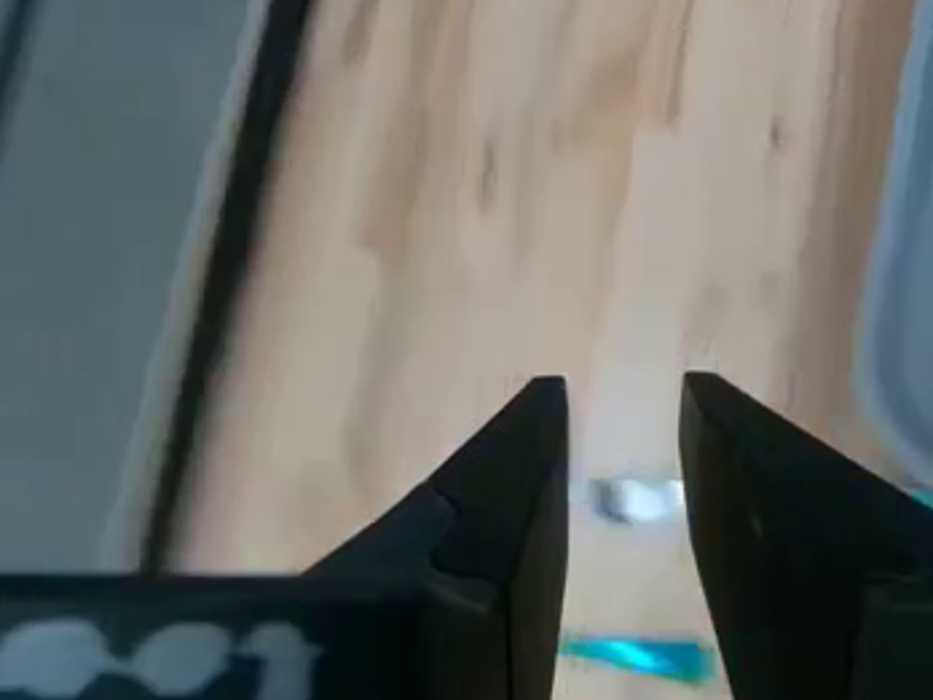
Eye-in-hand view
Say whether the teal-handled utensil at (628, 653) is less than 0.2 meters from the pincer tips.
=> no
